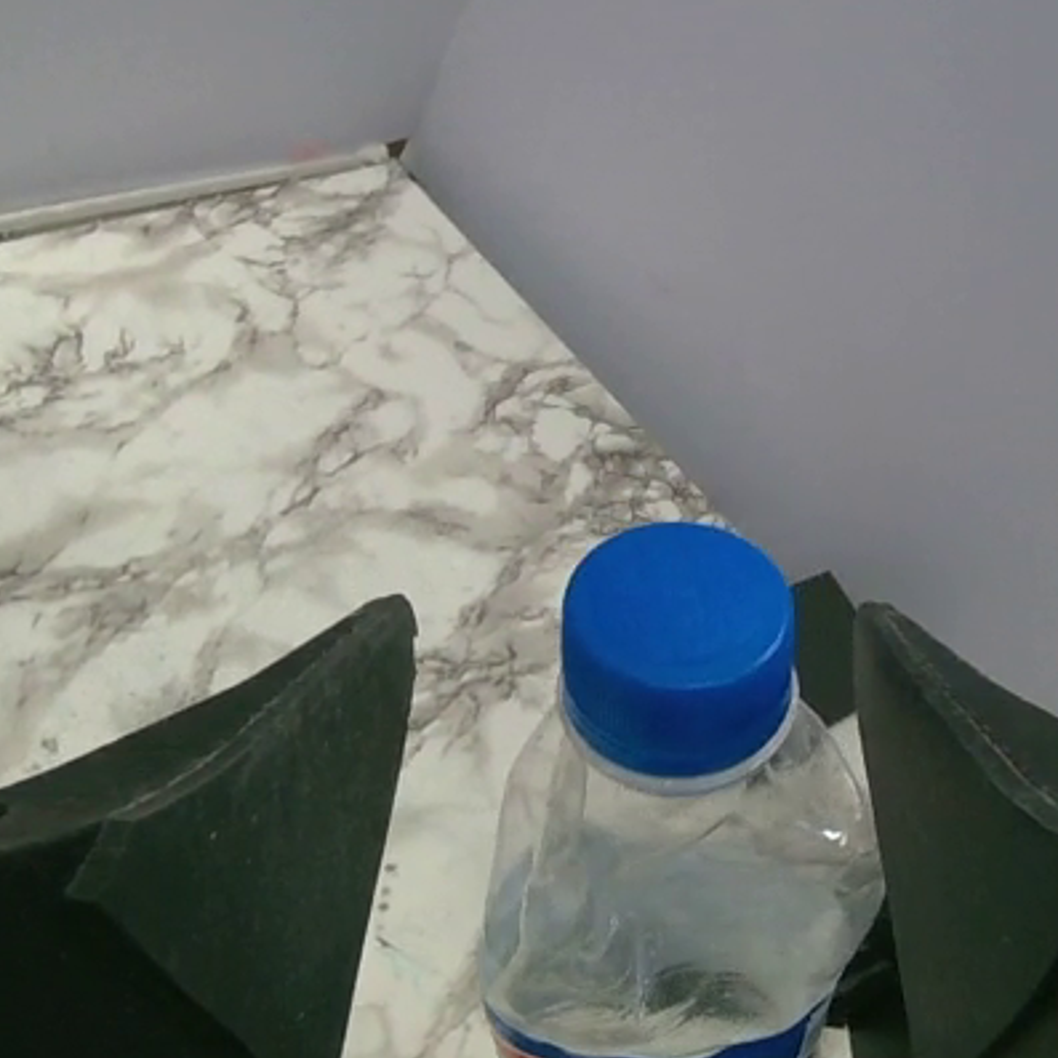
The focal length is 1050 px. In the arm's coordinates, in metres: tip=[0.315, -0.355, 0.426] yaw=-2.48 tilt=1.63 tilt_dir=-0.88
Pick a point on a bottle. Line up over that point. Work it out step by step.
Bottle: at (686, 891)
Going straight down, the gripper lands at: (633, 624)
Error right in the picture ≈ 0.025 m
Error up in the picture ≈ -0.023 m
Picture right, in the arm's axes = (cos(yaw), sin(yaw)) = (cos(-2.48), sin(-2.48)) = (-0.789, -0.614)
Picture up, in the arm's axes = (-sin(yaw), cos(yaw)) = (0.614, -0.789)
Move = error right × picture right + error up × picture up = 0.025 × (-0.789, -0.614) + (-0.023) × (0.614, -0.789) = (-0.034, 0.003) m
Target = tip + move = (0.315, -0.355) + (-0.034, 0.003) = (0.281, -0.352) m
Length of the move = √((-0.034)² + 0.003²) = 0.034 m
Already lined up (within 0.02 m)? 0.034 ≥ 0.02, so no
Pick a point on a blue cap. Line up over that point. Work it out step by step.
Blue cap: at (680, 614)
Going straight down, the gripper lands at: (633, 624)
Error right in the picture ≈ -0.001 m
Error up in the picture ≈ -0.009 m
Picture right, in the arm's axes = (cos(yaw), sin(yaw)) = (cos(-2.48), sin(-2.48)) = (-0.789, -0.614)
Picture up, in the arm's axes = (-sin(yaw), cos(yaw)) = (0.614, -0.789)
Move = error right × picture right + error up × picture up = -0.001 × (-0.789, -0.614) + (-0.009) × (0.614, -0.789) = (-0.005, 0.008) m
Target = tip + move = (0.315, -0.355) + (-0.005, 0.008) = (0.310, -0.347) m
Length of the move = √((-0.005)² + 0.008²) = 0.009 m
Already lined up (within 0.02 m)? 0.009 < 0.02, so yes
